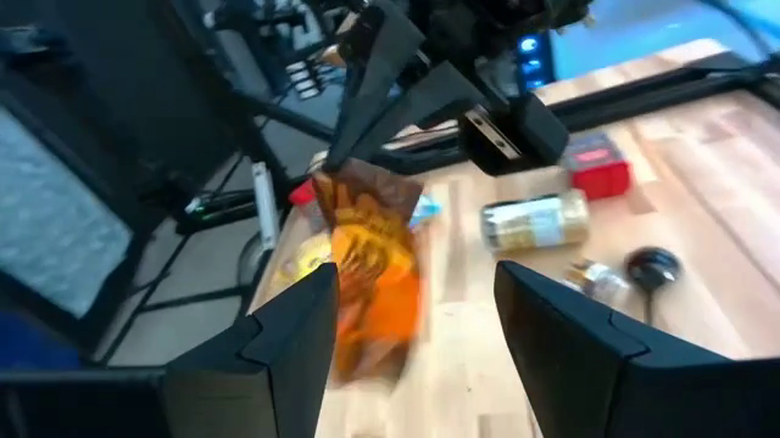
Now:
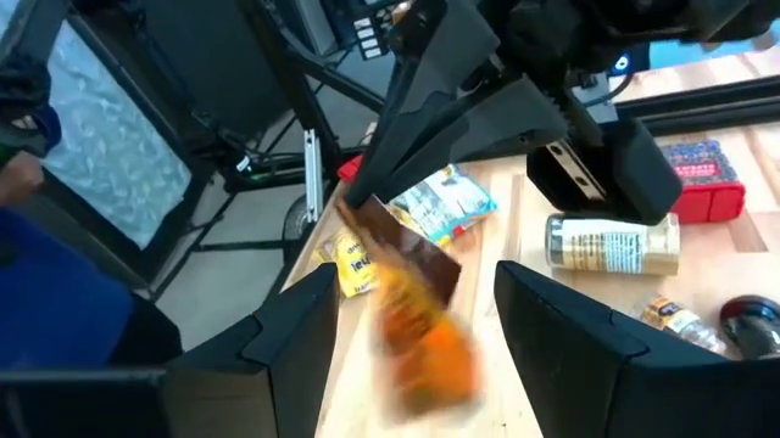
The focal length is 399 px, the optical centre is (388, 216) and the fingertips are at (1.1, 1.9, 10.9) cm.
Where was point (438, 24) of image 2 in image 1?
[379, 28]
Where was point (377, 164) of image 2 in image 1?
[345, 139]
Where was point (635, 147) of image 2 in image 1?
[532, 107]
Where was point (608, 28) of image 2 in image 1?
[496, 23]
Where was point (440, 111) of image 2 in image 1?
[388, 94]
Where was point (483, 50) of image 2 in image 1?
[413, 45]
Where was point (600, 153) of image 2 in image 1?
[509, 119]
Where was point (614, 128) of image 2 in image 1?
[518, 101]
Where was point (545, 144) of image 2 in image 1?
[469, 117]
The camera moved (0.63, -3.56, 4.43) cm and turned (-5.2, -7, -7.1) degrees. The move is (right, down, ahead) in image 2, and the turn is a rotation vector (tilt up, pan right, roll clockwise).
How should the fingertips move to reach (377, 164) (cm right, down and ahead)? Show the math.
Match in image 1: (345, 139)
Lens distortion: small
With the camera's turn undone = (345, 139) rotated by (5.2, 7, 7.1) degrees = (406, 99)
Shift in y = 99 - 164 = -65 px
Pixels from centre = 99 - 216 = -117 px
Depth = (focal length × move down - pixels from centre × move ahead) / shift = (399 × (-3.56) - (-117) × 4.43) / (-65) = (-1420.44 - (-518.31)) / (-65) = -902.13 / (-65) = 13.9 cm
Right of the camera = (x - centre x) × depth / focal length = (377 - 388) × 13.9 / 399 = -0.4 cm
Down from the camera = (y - centre y) × depth / focal length = (164 - 216) × 13.9 / 399 = -1.8 cm
Offset = (right, down, depth) - fingertips = (-0.4, -1.8, 13.9) - (1.1, 1.9, 10.9) = (-1.5, -3.7, 3.0) cm
Between the fingers? no
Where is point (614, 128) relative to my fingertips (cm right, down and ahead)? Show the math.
Match in image 1: (518, 101)
Lens distortion: small
With the camera's turn undone = (518, 101) rotated by (5.2, 7, 7.1) degrees = (596, 75)
Shift in y = 75 - 128 = -53 px
Pixels from centre = 75 - 216 = -141 px
Depth = (focal length × move down - pixels from centre × move ahead) / shift = (399 × (-3.56) - (-141) × 4.43) / (-53) = (-1420.44 - (-624.63)) / (-53) = -795.81 / (-53) = 15.0 cm
Right of the camera = (x - centre x) × depth / focal length = (614 - 388) × 15.0 / 399 = 8.5 cm
Down from the camera = (y - centre y) × depth / focal length = (128 - 216) × 15.0 / 399 = -3.3 cm
Offset = (right, down, depth) - fingertips = (8.5, -3.3, 15.0) - (1.1, 1.9, 10.9) = (7.4, -5.2, 4.1) cm
Between the fingers? no
